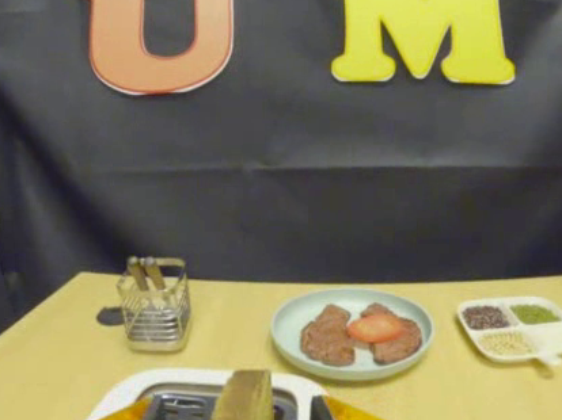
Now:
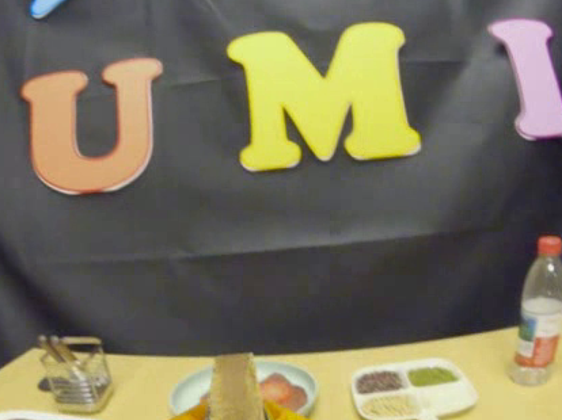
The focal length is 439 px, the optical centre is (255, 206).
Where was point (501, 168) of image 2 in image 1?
out of view
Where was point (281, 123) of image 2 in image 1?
[377, 36]
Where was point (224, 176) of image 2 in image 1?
[311, 85]
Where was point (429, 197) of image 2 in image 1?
[519, 129]
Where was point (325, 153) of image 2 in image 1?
[420, 71]
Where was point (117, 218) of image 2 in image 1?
[187, 123]
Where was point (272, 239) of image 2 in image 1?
[362, 157]
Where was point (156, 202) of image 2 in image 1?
[233, 107]
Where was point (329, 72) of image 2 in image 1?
out of view
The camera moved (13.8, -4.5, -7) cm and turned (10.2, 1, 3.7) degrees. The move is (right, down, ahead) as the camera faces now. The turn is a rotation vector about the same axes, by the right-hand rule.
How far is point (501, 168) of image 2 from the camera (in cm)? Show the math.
Same point in image 1: out of view, so can't triangulate
Estimated depth: about 76.7 cm
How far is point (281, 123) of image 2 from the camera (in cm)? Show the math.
Same point in image 1: (377, 36)
Lens distortion: too large to triangulate
Estimated depth: about 82.2 cm
